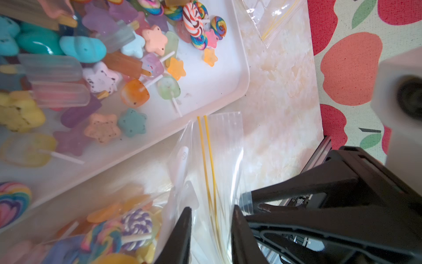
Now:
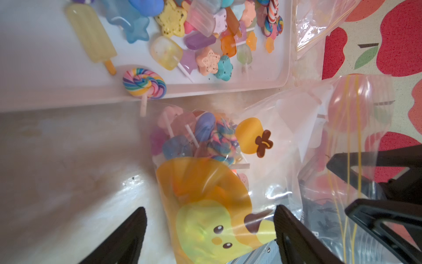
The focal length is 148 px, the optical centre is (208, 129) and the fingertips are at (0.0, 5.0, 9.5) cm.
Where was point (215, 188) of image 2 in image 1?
out of view
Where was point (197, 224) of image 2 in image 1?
out of view
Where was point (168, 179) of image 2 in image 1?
out of view
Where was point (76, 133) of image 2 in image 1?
out of view
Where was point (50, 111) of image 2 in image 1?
out of view
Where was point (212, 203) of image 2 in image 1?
out of view
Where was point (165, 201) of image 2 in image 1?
out of view
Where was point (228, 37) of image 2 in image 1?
[132, 82]
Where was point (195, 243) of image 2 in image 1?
out of view
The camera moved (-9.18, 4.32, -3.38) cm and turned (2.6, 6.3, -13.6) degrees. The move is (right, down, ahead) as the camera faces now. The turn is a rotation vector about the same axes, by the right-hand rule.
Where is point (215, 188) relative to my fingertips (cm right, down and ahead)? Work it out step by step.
In image 1: out of view, so can't triangulate
Depth by eye ≈ 9.8 cm
Right of the camera ≈ 0.5 cm
Down from the camera ≈ 3.7 cm
From the fingertips = (right, down, depth) - fingertips = (0.5, 3.7, 9.8) - (0.0, 5.0, 9.5) = (0.5, -1.3, 0.3) cm
Between the fingers? maybe
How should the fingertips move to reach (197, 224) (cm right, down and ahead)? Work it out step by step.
In image 1: out of view, so can't triangulate
Depth by eye ≈ 9.9 cm
Right of the camera ≈ -0.8 cm
Down from the camera ≈ 6.0 cm
From the fingertips = (right, down, depth) - fingertips = (-0.8, 6.0, 9.9) - (0.0, 5.0, 9.5) = (-0.8, 1.0, 0.4) cm
Between the fingers? maybe
